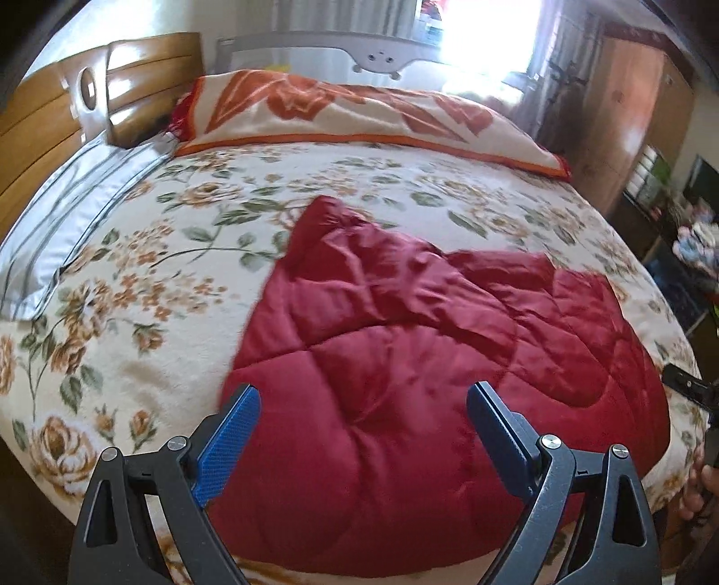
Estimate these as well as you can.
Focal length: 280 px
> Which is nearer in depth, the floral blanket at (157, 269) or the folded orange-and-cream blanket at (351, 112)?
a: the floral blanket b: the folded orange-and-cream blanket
a
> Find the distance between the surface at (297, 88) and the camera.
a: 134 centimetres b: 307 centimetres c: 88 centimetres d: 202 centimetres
c
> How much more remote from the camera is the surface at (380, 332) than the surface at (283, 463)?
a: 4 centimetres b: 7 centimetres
b
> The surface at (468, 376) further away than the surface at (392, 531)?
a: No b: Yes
b
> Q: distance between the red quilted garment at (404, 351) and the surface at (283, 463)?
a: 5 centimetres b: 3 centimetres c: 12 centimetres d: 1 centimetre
c
